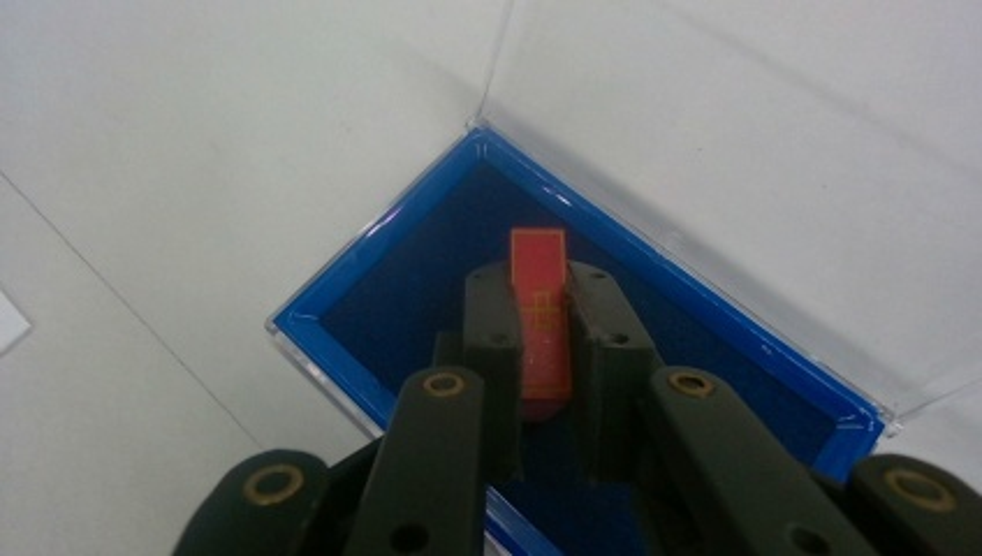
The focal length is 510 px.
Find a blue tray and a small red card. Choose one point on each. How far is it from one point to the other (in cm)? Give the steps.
Blue tray: pixel (348, 288), depth ≈ 13.5 cm
Small red card: pixel (538, 304), depth ≈ 9.5 cm
Difference across the image ≈ 4.7 cm
Depth difference = 13.5 − 9.5 = 4.0 cm
Total distance = √(difference across the image² + depth difference²) = √(4.7² + 4.0²) = 6.2 cm
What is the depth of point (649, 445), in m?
0.072
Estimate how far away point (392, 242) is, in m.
0.140
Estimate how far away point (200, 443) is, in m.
0.136
